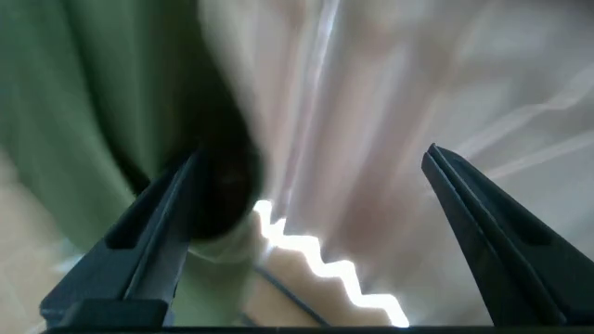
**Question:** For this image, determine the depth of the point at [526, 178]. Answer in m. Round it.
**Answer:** 0.61 metres

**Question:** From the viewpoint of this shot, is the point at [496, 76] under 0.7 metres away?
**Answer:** yes

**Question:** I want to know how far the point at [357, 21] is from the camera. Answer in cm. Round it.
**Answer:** 61 centimetres

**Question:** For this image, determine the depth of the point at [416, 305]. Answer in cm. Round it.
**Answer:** 101 centimetres

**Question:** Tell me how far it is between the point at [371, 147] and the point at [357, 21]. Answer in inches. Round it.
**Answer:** 12 inches

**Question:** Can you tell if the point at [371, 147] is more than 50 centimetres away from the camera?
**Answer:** yes

